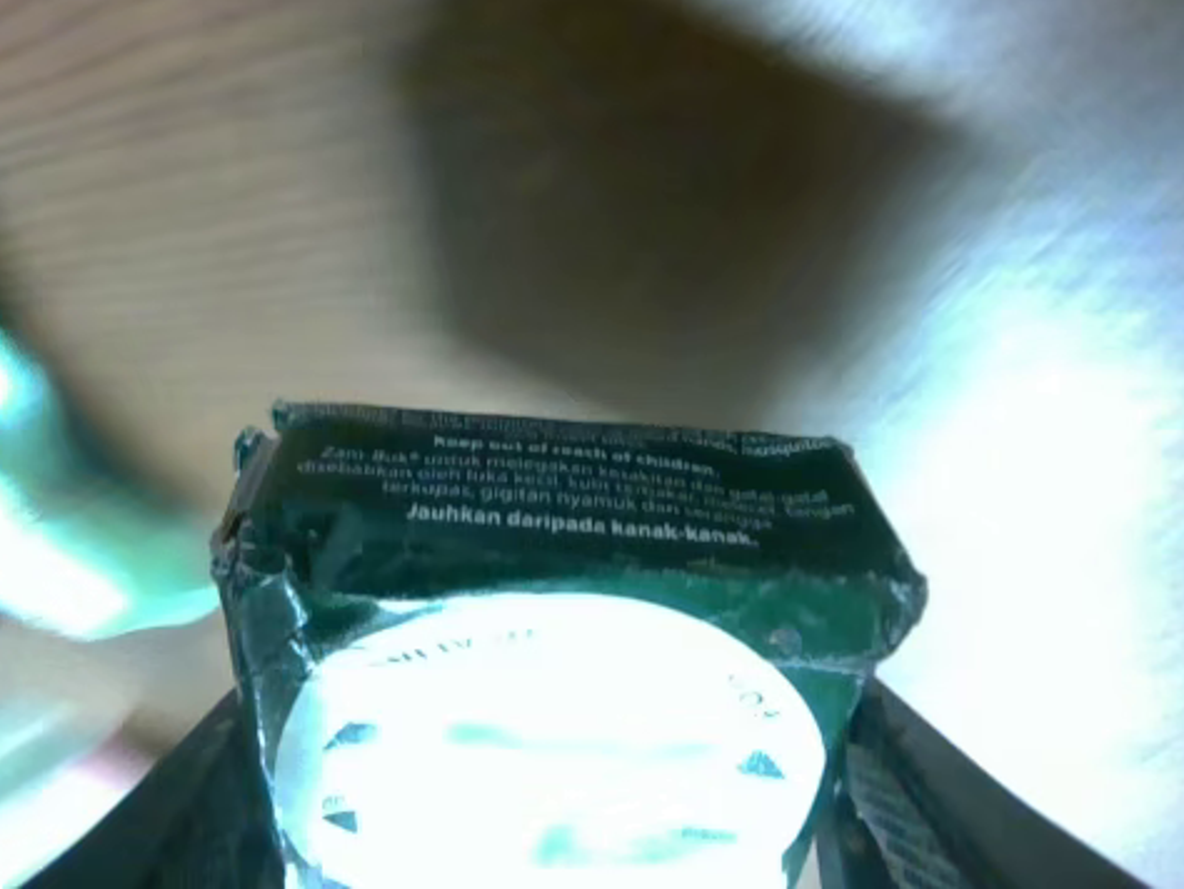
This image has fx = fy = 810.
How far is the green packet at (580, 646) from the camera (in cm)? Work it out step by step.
Real span: about 5.4 cm
Edge pixels: (233, 646), (895, 646)
Span in pixels = 895 - 233 = 662 px
Depth = focal length * real span / span in pixels = 810 * 5.4 / 662 = 6.6 cm
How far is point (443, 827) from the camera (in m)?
0.075
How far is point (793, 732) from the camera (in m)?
0.071
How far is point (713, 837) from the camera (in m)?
0.077
